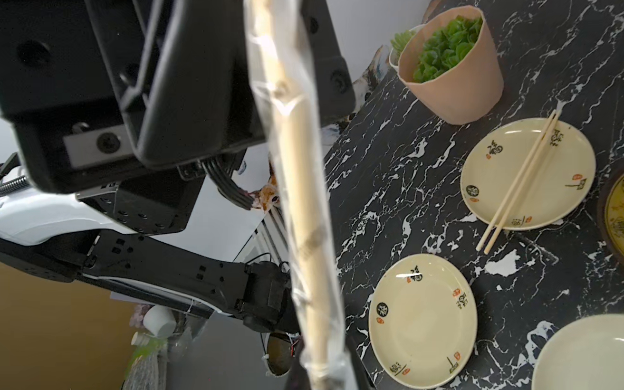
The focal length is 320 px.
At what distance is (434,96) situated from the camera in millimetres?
447

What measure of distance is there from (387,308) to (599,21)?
477 millimetres

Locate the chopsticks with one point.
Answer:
[308,234]

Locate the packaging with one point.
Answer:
[298, 67]

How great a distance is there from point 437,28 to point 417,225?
293 mm

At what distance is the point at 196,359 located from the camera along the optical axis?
78.0cm

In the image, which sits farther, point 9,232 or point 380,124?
point 380,124

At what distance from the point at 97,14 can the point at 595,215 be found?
43.7 centimetres

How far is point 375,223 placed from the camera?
554 millimetres

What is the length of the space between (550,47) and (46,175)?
588mm

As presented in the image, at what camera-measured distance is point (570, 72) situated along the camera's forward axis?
40.3 cm

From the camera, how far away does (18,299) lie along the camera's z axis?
0.817 metres

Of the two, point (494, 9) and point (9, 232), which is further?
point (494, 9)

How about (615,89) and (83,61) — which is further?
(615,89)

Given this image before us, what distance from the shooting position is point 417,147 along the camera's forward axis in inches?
21.85

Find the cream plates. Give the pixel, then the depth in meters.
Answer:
[424,319], 0.417 meters

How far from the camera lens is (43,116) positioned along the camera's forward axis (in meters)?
0.087

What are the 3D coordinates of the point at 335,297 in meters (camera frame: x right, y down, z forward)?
(0.005, 0.021, 0.073)

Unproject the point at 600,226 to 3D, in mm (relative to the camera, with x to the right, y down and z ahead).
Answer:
(291, 30, 306)

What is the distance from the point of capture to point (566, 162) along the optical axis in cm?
35.9
